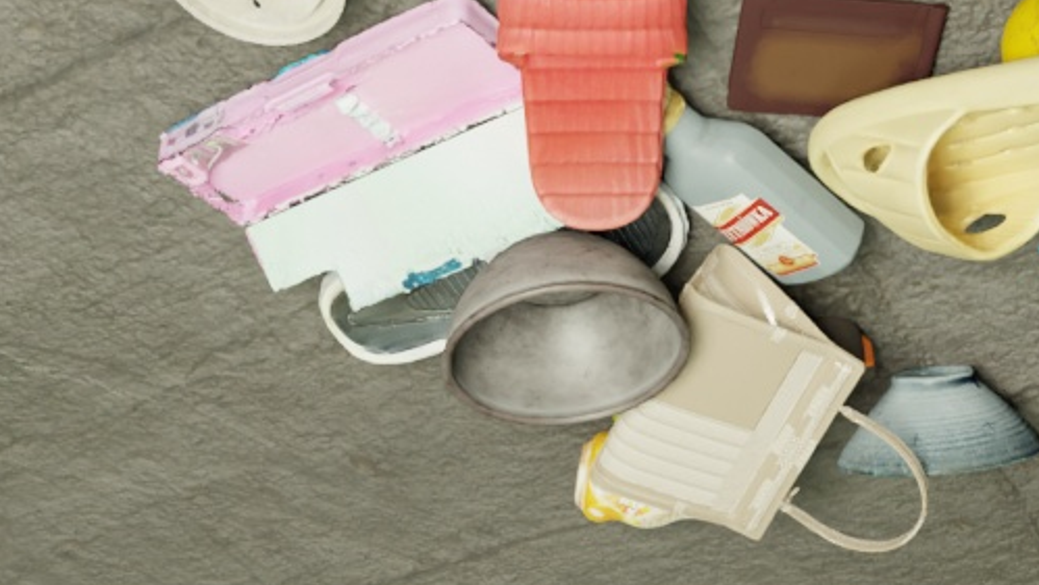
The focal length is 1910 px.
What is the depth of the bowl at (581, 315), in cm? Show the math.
Edge pixels: (446, 334), (690, 334)
Real size ≈ 14.4 cm
Size in pixels = 690 - 446 = 244 px
Distance from the camera = focal length · real size / size in pixels = 1910 · 14.4 / 244 = 112.7 cm
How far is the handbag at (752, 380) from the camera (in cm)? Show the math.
Edge pixels: (576, 476), (928, 476)
Real size ≈ 22.0 cm
Size in pixels = 928 - 576 = 352 px
Distance from the camera = focal length · real size / size in pixels = 1910 · 22.0 / 352 = 119.4 cm
